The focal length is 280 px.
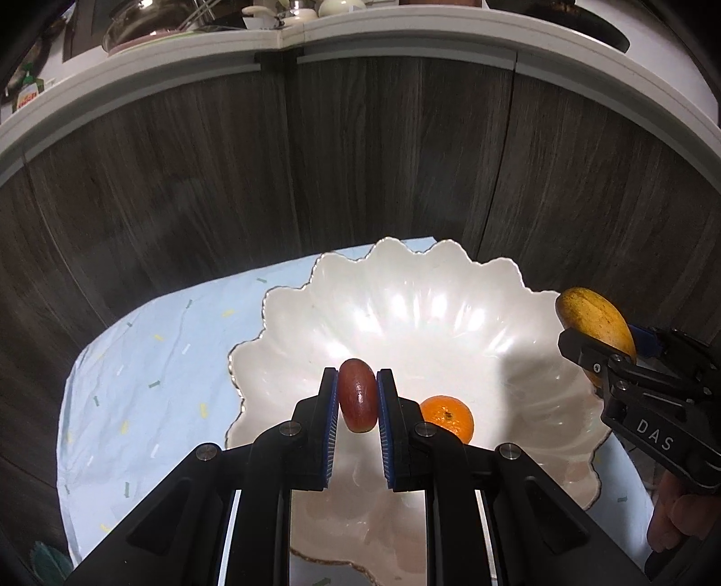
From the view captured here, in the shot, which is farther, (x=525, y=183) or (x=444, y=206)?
(x=444, y=206)

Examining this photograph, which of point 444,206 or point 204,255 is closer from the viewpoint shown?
point 444,206

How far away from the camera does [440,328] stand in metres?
0.263

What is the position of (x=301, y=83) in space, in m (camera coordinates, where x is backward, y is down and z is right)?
(-0.353, -0.381, -0.096)

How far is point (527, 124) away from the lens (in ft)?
0.746

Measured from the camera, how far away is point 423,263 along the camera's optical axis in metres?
0.265

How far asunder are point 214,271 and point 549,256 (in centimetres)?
54.9

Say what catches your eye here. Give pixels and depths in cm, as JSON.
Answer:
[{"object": "yellow mango", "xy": [595, 320], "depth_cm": 11.9}, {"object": "white scalloped bowl", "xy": [406, 293], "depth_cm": 26.8}, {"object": "small dark-red fruit", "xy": [357, 395], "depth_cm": 10.5}, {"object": "orange", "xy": [449, 417], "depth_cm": 16.5}]

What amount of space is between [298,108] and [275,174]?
13.9 cm

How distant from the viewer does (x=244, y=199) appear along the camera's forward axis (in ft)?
1.466

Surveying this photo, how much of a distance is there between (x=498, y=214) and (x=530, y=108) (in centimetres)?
15.6

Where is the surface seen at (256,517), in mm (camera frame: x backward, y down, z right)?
(-42, 43, -21)

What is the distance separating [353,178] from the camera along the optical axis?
17.10 inches

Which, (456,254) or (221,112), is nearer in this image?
(456,254)

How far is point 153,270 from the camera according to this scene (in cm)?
34.9

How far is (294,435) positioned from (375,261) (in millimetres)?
208

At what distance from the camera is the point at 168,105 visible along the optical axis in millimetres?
240

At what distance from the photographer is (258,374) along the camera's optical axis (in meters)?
0.181
